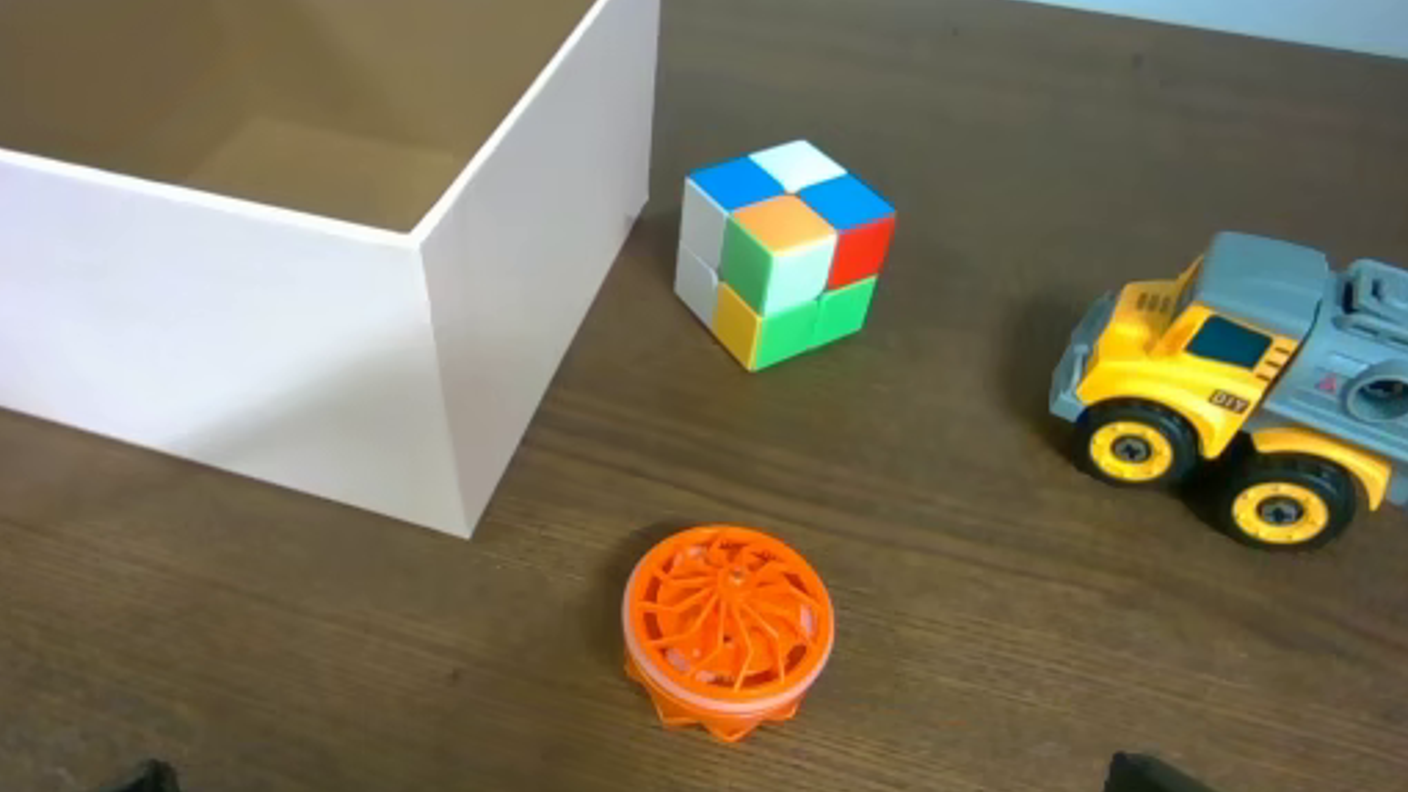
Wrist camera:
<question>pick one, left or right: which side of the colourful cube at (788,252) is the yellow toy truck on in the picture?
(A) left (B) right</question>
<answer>B</answer>
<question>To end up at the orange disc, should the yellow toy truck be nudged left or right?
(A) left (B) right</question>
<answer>A</answer>
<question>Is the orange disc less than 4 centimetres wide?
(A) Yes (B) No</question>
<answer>B</answer>
